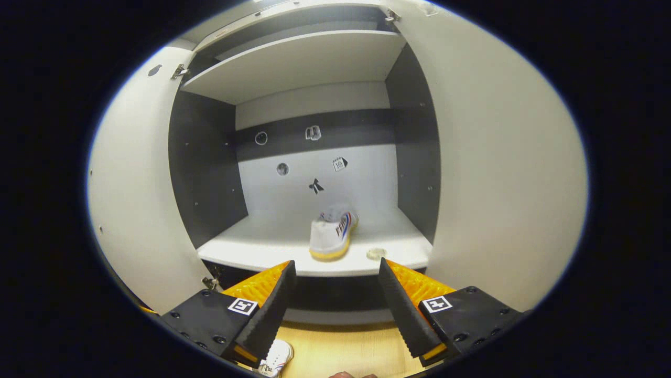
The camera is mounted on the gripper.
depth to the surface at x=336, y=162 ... 46.4 cm.
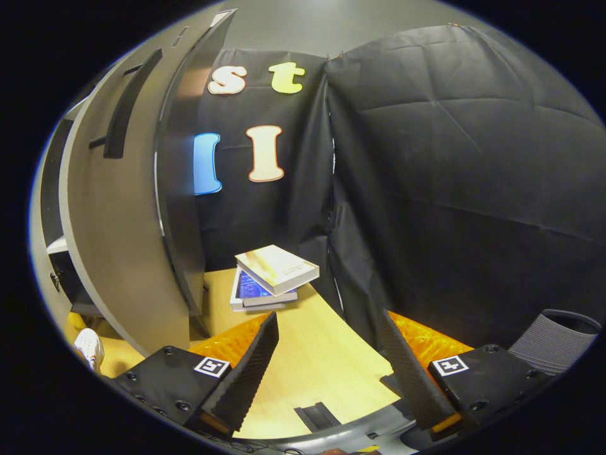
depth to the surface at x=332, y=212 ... 100.9 cm.
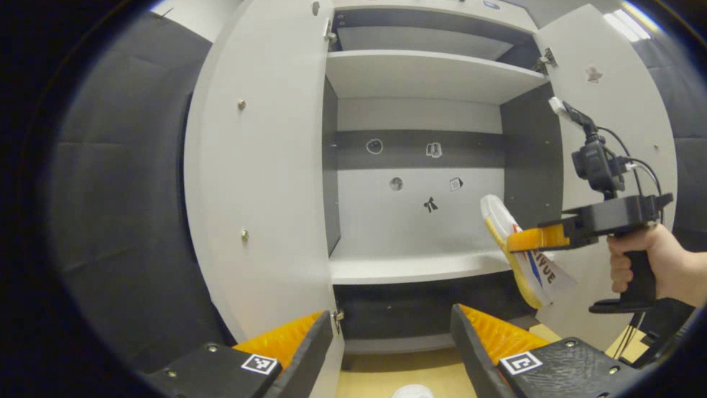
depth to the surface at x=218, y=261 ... 12.4 cm.
